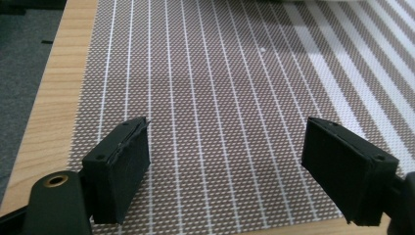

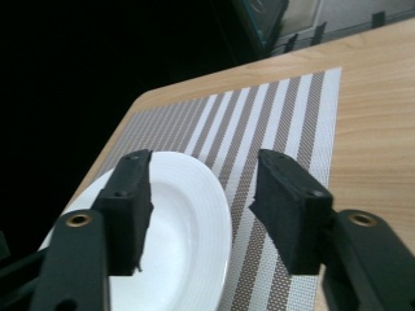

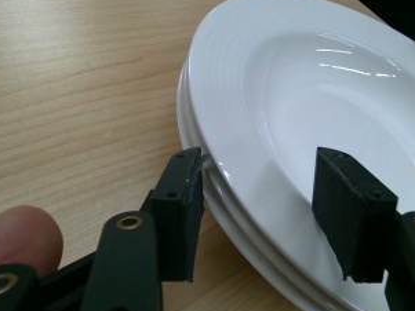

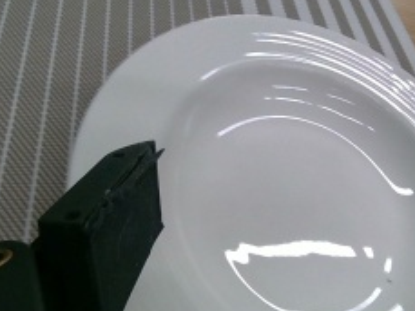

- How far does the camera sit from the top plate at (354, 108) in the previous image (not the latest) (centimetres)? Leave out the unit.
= 19.3
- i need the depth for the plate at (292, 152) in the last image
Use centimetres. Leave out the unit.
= 21.2
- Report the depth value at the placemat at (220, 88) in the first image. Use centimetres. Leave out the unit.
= 13.3
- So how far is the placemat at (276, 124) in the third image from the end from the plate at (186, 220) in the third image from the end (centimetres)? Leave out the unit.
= 12.3
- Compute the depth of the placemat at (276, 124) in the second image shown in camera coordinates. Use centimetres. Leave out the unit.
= 27.1
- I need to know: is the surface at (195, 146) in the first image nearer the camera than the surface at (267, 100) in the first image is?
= yes
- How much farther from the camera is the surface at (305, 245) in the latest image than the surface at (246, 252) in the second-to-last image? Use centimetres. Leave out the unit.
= 9.3
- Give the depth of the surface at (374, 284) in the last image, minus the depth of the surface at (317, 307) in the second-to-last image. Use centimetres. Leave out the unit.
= 9.0
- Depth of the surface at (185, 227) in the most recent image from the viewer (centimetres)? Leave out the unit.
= 17.5
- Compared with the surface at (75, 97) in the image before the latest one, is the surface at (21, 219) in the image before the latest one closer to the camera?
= yes
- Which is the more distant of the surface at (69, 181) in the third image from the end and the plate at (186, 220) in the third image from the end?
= surface at (69, 181) in the third image from the end
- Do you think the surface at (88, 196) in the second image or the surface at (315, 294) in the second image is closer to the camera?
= surface at (315, 294) in the second image
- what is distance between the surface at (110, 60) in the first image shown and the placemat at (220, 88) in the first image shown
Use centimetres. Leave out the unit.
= 7.3
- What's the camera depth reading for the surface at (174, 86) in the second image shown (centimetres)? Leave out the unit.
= 43.1
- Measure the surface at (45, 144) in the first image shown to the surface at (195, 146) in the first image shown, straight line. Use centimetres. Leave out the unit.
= 7.4
